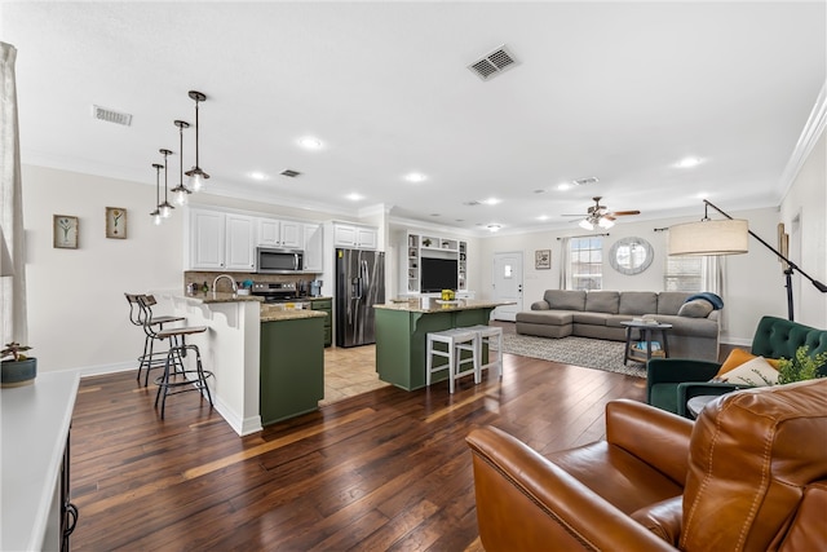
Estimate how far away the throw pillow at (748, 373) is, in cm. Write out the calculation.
Endpoints: (719, 376), (778, 381)
True size ≈ 34.2 cm
Size in the image = √((778 - 719)² + (381 - 376)²) = 59 px
Focal length ≈ 350 px
Depth = focal length · true size / size in the image = 350 · 34.2 / 59 = 202.9 cm
